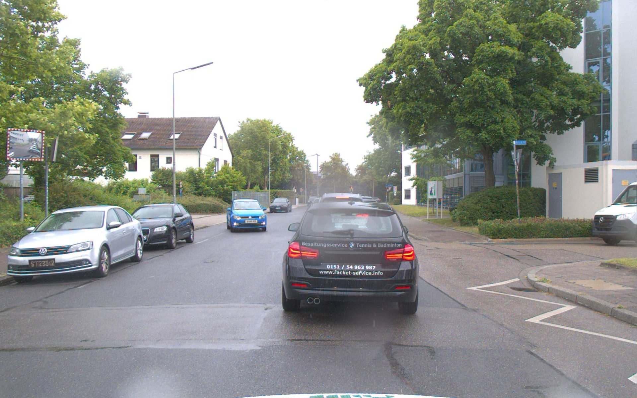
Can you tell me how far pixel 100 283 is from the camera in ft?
33.0

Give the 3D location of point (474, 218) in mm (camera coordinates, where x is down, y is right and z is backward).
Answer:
(1098, 7583, -26965)

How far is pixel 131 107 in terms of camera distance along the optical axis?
2822 centimetres

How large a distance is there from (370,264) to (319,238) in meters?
0.67

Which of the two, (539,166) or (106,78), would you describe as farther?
(539,166)

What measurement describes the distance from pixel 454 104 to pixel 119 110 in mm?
16948

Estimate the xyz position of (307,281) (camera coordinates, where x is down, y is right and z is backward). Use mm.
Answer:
(950, -188, -6227)

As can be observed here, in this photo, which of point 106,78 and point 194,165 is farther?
point 194,165

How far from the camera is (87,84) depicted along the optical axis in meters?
26.2

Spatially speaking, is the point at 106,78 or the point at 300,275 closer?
the point at 300,275

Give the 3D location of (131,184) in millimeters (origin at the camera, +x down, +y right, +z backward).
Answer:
(-900, -16560, -46072)

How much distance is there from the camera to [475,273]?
11.6m

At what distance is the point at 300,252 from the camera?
251 inches

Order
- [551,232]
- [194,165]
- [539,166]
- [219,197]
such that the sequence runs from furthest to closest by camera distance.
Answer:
[194,165] → [219,197] → [539,166] → [551,232]

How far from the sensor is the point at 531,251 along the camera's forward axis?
52.1 ft

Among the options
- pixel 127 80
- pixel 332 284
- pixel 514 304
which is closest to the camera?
pixel 332 284

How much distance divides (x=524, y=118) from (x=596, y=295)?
60.1 ft

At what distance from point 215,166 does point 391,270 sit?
161 ft

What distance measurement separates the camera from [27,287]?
403 inches

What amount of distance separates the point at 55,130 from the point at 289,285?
587 inches

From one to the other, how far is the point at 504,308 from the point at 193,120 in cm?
5820

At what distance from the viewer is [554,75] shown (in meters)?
26.5

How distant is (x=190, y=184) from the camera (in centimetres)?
5156
